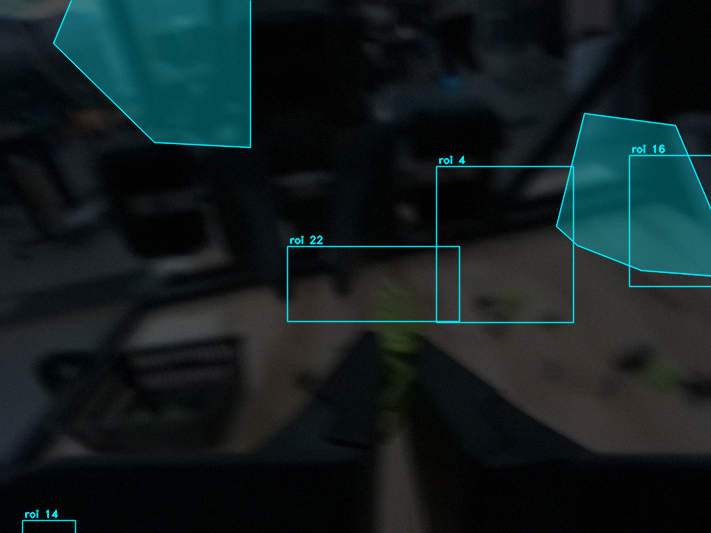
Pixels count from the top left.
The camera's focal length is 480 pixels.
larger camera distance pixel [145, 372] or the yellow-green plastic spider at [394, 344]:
pixel [145, 372]
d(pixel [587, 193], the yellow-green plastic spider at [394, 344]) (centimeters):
64.0
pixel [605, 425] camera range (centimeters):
34.7
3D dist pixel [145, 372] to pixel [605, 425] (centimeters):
43.1
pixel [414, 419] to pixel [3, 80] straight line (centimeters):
443.6
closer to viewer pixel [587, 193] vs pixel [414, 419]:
pixel [414, 419]
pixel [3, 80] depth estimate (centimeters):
343.0
